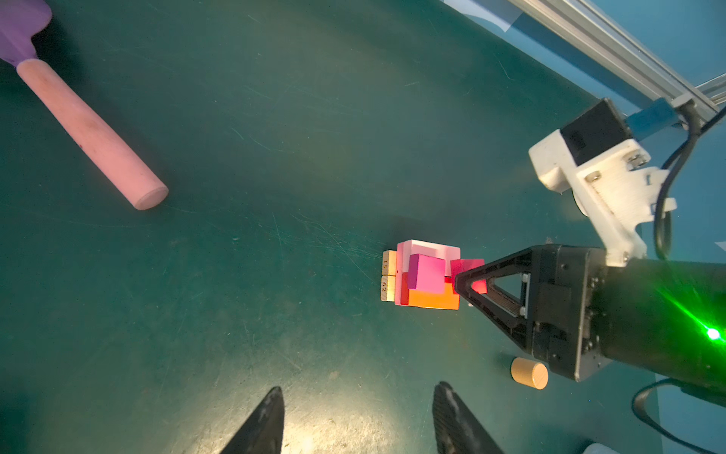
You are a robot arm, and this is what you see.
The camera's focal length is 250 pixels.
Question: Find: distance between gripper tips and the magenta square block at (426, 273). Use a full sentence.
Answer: The distance separating the magenta square block at (426, 273) from the fingertips is 5.9 inches.

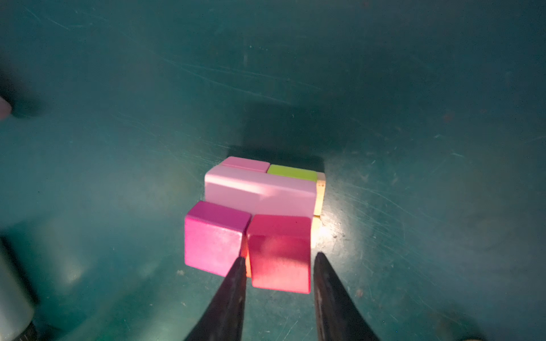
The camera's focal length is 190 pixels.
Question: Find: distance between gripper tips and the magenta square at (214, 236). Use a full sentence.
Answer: The distance separating the magenta square at (214, 236) from the fingertips is 1.2 inches.

